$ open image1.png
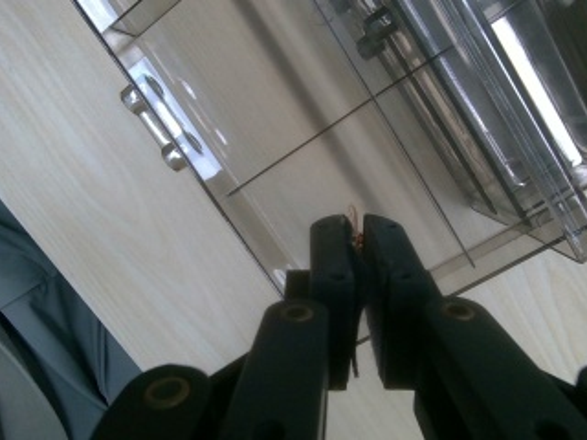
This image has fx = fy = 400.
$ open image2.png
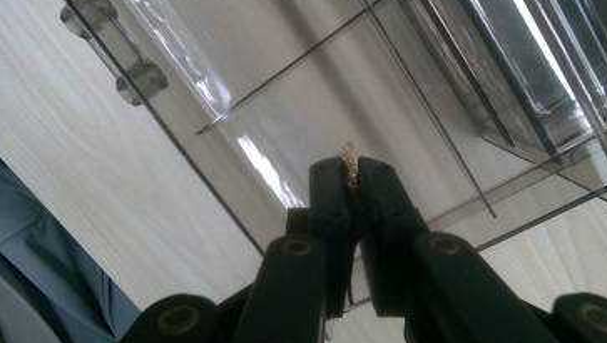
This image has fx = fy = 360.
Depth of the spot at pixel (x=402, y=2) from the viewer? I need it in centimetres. The spot at pixel (x=402, y=2) appears at a camera distance of 17.3 centimeters.
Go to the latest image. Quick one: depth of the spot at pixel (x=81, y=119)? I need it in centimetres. In camera coordinates, the spot at pixel (x=81, y=119) has a depth of 20.7 centimeters.
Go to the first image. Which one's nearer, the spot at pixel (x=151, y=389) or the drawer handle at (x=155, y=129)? Between the spot at pixel (x=151, y=389) and the drawer handle at (x=155, y=129), the one that comes first in depth is the spot at pixel (x=151, y=389).
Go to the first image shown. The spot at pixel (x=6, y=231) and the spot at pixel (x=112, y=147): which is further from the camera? Of the pair the spot at pixel (x=6, y=231) and the spot at pixel (x=112, y=147), the one farther out is the spot at pixel (x=6, y=231).
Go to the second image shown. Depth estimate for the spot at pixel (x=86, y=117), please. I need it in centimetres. Along the camera's viewing axis, the spot at pixel (x=86, y=117) is 20.6 centimeters out.
